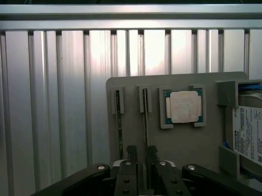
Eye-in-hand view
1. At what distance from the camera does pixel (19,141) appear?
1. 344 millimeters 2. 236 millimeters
2
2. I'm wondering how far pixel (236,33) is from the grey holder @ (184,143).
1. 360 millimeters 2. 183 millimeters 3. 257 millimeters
2
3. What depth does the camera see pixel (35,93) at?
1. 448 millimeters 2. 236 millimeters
2
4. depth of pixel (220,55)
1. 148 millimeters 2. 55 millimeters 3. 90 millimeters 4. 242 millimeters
4
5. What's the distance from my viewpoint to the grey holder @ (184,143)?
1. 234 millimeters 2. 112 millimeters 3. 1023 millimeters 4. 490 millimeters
1
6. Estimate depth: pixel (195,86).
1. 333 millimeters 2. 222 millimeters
2
